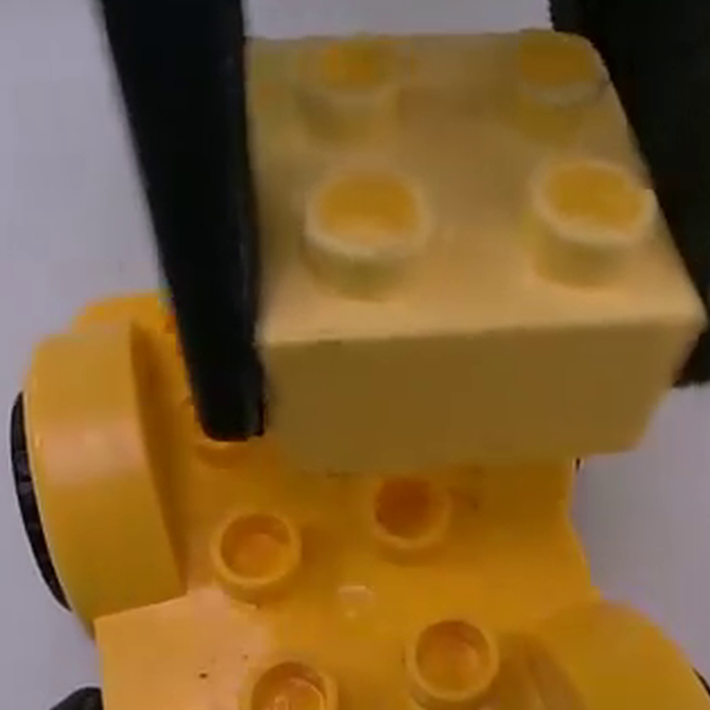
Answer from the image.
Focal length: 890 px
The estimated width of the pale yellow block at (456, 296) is 3.0 centimeters.
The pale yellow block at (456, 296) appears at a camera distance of 6.3 centimeters.
